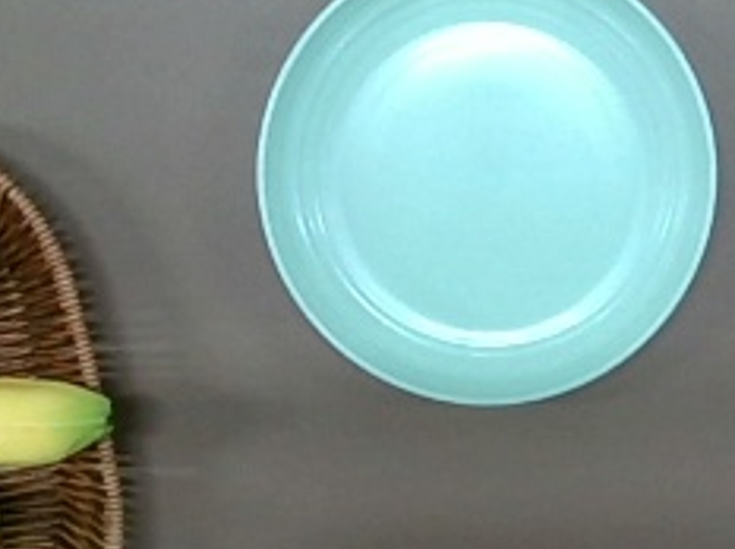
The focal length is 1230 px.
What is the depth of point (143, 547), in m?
0.585
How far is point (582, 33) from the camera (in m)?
0.532
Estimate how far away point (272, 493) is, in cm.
57.9
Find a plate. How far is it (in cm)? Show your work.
Position in the image: (487, 168)
Opposite edges: (257, 175), (717, 175)
Size in the image = 717 - 257 = 460 px
Physical size ≈ 19.8 cm
Depth = focal length · physical size / size in the image = 1230 · 19.8 / 460 = 52.9 cm
